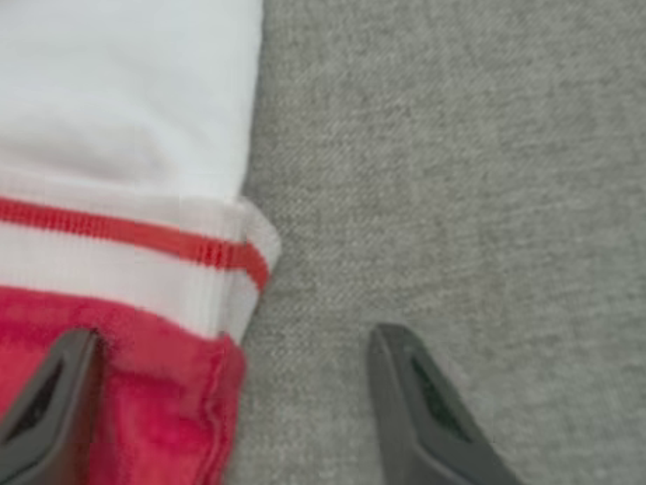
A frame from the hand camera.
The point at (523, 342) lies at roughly 93 millimeters from the camera.
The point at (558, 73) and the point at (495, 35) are 13 millimeters apart.
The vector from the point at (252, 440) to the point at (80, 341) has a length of 27 millimeters.
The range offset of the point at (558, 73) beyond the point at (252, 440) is 27 millimeters.
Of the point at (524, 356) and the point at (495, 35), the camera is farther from the point at (495, 35).
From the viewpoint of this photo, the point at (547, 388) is 90 millimeters away.
